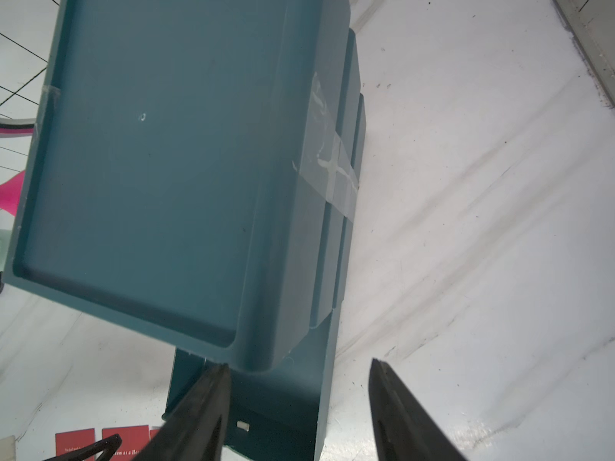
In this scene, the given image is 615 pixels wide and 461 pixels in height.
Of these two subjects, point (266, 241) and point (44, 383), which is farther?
point (44, 383)

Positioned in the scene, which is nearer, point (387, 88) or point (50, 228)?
point (50, 228)

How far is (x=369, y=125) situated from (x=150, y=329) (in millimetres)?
311

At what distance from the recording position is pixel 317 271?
166 mm

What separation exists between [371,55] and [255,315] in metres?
0.356

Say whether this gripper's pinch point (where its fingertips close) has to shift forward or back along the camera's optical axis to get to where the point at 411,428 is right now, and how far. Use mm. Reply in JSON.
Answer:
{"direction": "back", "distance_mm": 30}

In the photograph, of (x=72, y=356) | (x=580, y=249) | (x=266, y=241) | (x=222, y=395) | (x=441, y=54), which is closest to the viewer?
(x=222, y=395)

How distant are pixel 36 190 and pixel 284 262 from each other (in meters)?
0.173

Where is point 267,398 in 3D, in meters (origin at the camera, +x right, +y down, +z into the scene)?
(-0.051, 0.198, 0.325)

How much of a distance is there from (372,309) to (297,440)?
165 millimetres

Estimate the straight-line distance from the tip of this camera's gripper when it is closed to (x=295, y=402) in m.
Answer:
0.262

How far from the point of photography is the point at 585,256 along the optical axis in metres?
0.256

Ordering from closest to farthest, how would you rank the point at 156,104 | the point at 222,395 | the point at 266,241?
the point at 222,395 → the point at 266,241 → the point at 156,104

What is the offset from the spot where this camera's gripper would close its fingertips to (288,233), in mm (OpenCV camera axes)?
(-6, -49, 17)

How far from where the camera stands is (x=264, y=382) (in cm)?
32.9

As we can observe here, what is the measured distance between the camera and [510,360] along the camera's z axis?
263mm

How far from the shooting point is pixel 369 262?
0.312 meters

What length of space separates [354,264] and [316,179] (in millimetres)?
194

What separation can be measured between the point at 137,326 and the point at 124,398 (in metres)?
0.395

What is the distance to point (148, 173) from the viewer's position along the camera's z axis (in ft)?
0.440

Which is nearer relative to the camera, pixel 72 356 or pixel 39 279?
pixel 39 279

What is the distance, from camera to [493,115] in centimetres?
29.2

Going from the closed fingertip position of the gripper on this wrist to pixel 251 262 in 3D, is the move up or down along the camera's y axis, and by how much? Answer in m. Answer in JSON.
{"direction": "up", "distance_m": 0.038}

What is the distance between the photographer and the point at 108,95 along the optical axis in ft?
0.488

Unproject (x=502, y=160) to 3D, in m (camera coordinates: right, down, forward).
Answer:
(0.209, -0.070, 0.285)

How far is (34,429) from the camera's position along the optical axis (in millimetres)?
441

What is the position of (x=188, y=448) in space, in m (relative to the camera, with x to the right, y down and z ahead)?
(-0.029, 0.050, 0.062)
